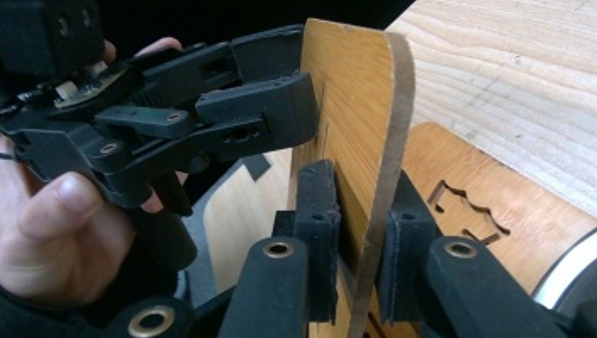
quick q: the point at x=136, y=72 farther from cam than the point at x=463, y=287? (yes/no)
yes
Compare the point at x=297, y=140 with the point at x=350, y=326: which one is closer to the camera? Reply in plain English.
the point at x=350, y=326
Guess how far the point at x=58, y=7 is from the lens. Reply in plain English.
It's roughly 14.2 cm from the lens.
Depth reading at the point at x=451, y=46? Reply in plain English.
26.3 cm from the camera.
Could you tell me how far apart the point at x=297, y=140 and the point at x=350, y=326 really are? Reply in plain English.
About 6.6 cm, straight-line.
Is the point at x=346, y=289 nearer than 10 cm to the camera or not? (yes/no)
yes
